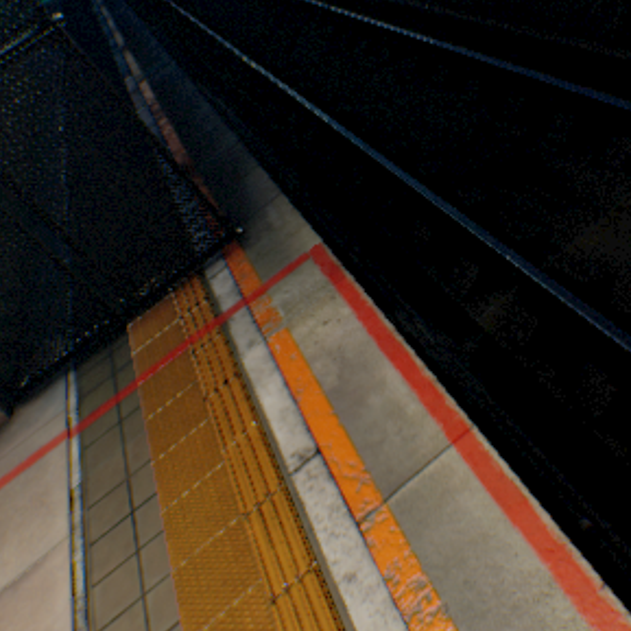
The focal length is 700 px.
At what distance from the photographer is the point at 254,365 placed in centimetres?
549

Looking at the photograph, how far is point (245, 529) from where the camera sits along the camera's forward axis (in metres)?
4.44

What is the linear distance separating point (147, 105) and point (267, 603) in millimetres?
10226

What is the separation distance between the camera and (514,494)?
354cm

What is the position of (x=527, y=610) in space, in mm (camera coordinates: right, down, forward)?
(948, 1265, 3158)

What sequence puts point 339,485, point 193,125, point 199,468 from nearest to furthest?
point 339,485
point 199,468
point 193,125

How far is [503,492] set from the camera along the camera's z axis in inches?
141

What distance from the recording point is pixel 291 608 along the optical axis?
3879 mm

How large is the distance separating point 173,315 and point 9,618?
8.36 feet

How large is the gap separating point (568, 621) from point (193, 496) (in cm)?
262

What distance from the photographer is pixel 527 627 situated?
3.11 metres

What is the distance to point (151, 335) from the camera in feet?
21.9

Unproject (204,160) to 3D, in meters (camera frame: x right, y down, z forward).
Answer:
(-1.37, -2.04, 9.12)

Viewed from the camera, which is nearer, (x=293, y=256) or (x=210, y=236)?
(x=293, y=256)

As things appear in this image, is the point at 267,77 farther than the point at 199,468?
Yes

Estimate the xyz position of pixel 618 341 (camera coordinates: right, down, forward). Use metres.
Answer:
(2.16, 0.18, 4.75)

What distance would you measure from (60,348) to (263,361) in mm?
2881

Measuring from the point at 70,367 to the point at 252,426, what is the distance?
2786 millimetres

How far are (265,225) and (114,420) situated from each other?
2.19 metres

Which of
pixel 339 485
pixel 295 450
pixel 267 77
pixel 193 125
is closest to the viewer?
pixel 339 485

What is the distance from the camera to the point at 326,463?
4.41 m

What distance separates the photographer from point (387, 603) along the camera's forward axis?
3581 millimetres

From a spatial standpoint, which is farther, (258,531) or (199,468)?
(199,468)
